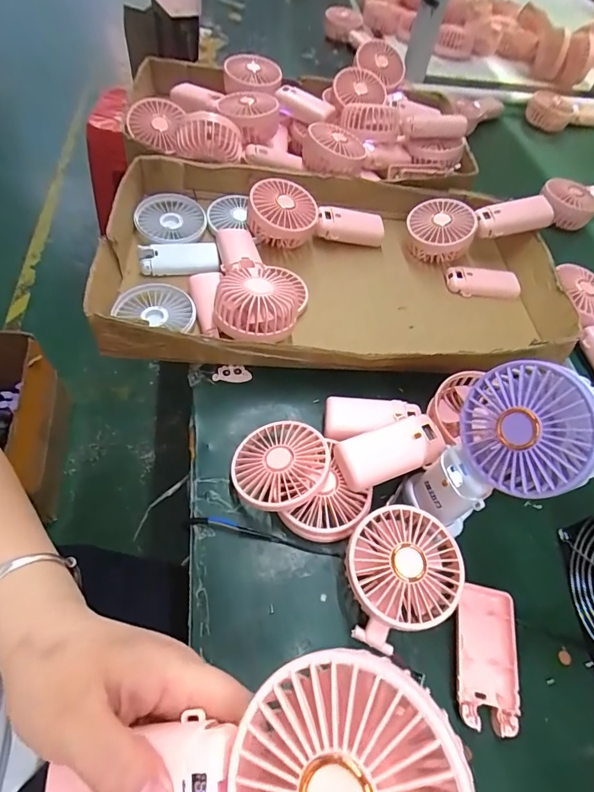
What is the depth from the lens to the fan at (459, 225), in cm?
58.7
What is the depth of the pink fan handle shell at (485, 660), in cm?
33.6
